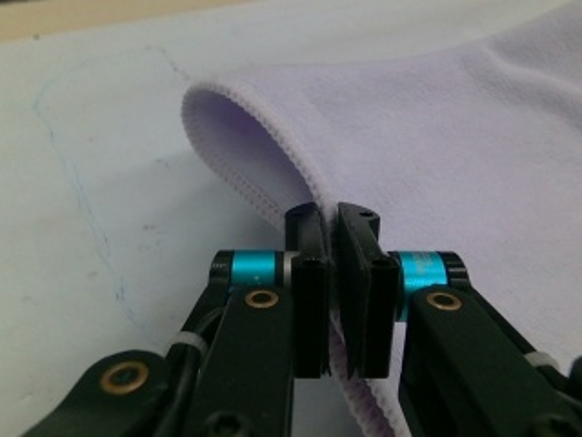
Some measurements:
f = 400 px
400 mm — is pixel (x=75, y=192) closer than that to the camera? Yes.
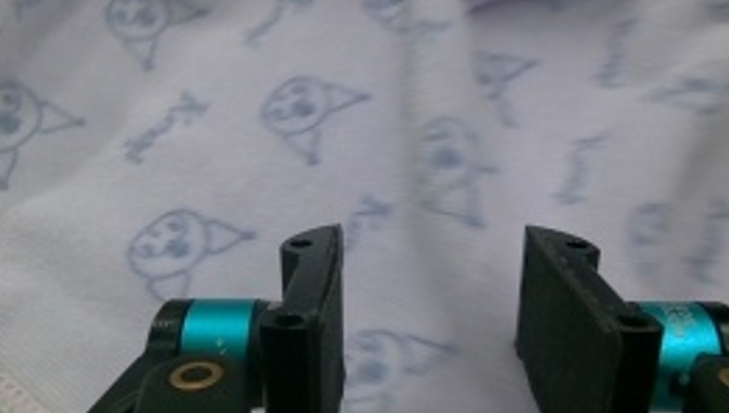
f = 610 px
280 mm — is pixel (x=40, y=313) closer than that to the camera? Yes.
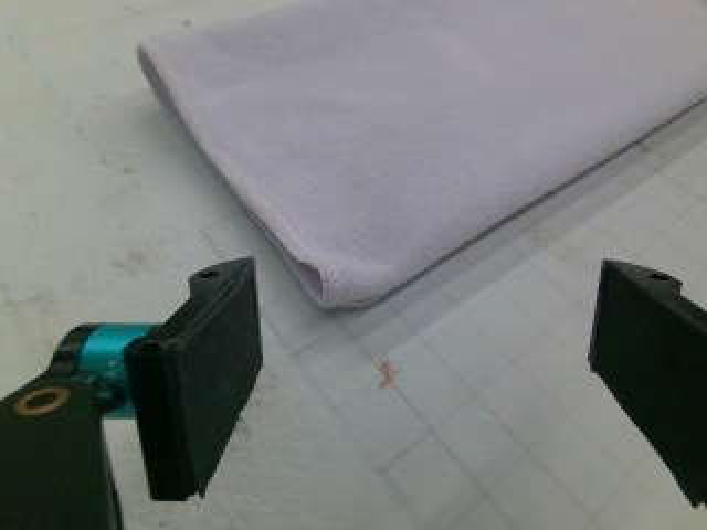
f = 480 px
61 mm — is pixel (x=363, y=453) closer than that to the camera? No.
